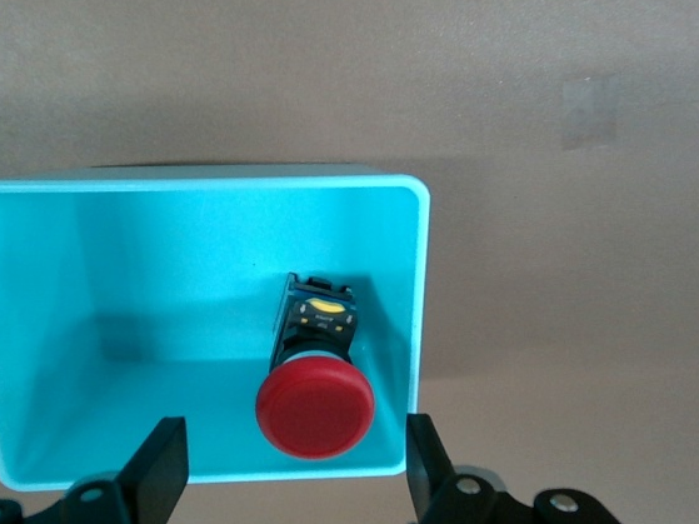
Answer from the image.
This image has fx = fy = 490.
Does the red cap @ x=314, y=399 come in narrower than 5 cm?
yes

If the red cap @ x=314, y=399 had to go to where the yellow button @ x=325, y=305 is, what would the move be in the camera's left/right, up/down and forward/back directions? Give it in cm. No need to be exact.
0 cm right, 3 cm up, 3 cm forward

